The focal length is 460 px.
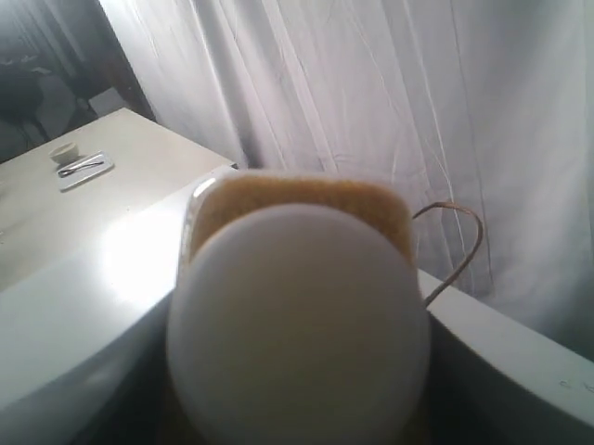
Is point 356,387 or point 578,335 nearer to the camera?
point 356,387

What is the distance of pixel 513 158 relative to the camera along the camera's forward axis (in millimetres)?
562

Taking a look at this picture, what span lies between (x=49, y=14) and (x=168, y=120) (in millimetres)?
767

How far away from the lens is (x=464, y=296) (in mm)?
621

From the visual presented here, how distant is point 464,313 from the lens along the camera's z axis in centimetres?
59.4

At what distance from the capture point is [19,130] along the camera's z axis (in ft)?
8.087

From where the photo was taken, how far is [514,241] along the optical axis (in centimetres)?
62.3

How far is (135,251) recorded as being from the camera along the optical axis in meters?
1.006

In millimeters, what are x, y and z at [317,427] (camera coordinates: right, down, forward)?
(3, 31, 63)

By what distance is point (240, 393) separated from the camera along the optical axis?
70 mm

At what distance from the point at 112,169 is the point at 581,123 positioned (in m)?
1.401

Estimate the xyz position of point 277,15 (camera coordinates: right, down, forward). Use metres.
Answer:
(-0.036, -0.359, 0.878)

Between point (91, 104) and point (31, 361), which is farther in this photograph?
point (91, 104)

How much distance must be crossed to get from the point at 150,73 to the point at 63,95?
2.422 feet

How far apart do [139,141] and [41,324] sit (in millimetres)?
954

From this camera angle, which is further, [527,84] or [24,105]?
[24,105]

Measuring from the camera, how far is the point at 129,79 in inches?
91.77

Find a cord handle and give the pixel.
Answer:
(480, 232)
